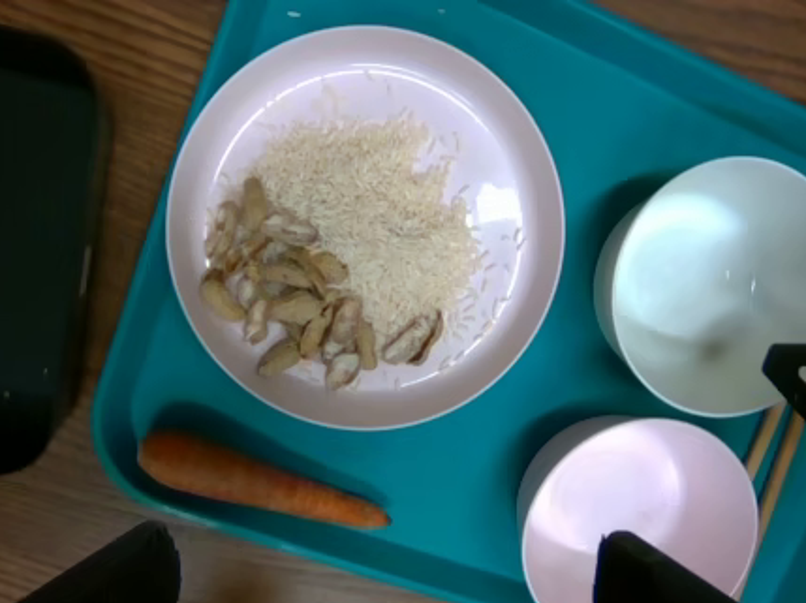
Seen through the back of a slide of this image, which side holds the carrot, left or right?
right
When the gripper slides sideways to push the carrot, which side of the gripper trails, left or right, from the camera's view?
right
